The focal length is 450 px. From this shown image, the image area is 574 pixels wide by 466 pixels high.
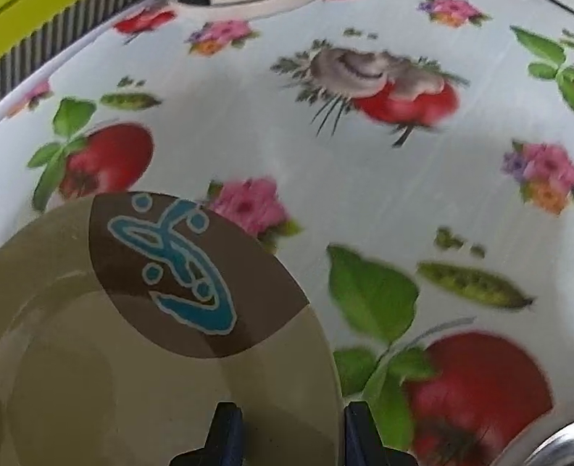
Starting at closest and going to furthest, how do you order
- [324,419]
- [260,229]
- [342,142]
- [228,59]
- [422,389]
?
[324,419] → [422,389] → [260,229] → [342,142] → [228,59]

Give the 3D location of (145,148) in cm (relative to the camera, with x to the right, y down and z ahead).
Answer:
(-8.6, -5.4, 26.0)

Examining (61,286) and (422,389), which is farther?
(422,389)

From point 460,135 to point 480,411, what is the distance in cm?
15.1

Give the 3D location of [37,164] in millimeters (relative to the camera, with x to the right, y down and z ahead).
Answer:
(-171, -53, 273)

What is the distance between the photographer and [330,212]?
8.54 inches

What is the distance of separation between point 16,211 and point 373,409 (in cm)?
24.5

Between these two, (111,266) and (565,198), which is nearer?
(111,266)

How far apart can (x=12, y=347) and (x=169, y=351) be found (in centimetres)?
6.5

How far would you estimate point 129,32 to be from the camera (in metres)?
0.348

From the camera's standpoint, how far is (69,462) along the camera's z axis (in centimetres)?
12.5

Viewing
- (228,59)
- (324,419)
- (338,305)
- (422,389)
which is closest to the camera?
(324,419)

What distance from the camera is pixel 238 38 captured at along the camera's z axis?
31.3 centimetres

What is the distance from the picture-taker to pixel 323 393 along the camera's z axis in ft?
0.369

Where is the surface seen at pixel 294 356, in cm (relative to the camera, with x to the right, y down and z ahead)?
(0.2, 3.4, 11.9)

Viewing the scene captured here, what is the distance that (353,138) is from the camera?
242mm

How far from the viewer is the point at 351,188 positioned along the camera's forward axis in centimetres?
22.3

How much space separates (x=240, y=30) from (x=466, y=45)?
0.167 metres

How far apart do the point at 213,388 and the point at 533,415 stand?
0.131 meters

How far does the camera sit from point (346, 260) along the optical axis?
202 millimetres

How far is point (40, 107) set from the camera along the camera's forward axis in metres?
0.309

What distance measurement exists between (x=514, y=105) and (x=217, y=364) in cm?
23.6

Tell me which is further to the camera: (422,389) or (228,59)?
(228,59)
